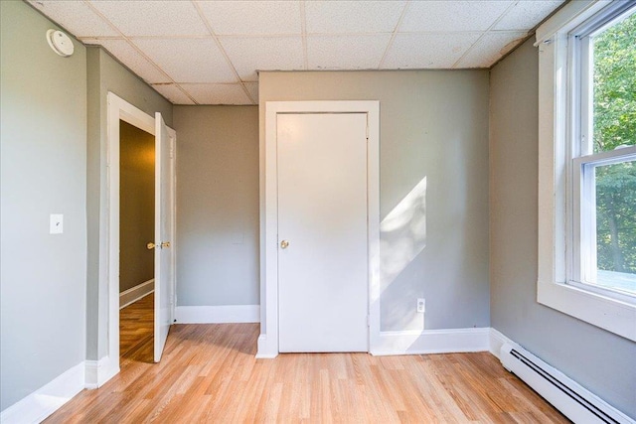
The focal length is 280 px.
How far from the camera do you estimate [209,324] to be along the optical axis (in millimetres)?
2986

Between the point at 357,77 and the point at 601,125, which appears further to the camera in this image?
the point at 357,77

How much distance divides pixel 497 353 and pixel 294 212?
1.94 m

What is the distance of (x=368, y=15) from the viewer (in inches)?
65.1

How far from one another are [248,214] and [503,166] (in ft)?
7.82

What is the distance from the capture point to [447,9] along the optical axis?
1.62 m

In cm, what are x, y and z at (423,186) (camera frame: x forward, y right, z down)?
(235, 87, -21)

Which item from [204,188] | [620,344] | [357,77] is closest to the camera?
[620,344]

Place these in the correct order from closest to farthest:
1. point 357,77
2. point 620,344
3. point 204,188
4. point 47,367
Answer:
point 620,344 < point 47,367 < point 357,77 < point 204,188

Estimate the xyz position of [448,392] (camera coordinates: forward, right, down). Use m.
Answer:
(1.81, 0.83, 1.16)

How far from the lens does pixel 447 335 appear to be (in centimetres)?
233

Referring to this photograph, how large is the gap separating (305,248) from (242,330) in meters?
1.21

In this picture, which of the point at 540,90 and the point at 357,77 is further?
the point at 357,77

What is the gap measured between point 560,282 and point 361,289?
4.21 ft

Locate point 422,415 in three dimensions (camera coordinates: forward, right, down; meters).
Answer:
(1.62, 0.60, 1.16)

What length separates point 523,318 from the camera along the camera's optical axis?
6.55 ft

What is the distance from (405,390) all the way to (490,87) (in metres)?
2.40

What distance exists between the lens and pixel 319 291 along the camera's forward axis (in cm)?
232

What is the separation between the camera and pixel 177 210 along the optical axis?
3.04 meters

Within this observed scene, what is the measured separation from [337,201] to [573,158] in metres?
1.51

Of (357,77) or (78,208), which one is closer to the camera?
(78,208)

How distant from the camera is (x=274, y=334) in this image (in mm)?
2297

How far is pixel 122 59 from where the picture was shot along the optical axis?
2.09 m
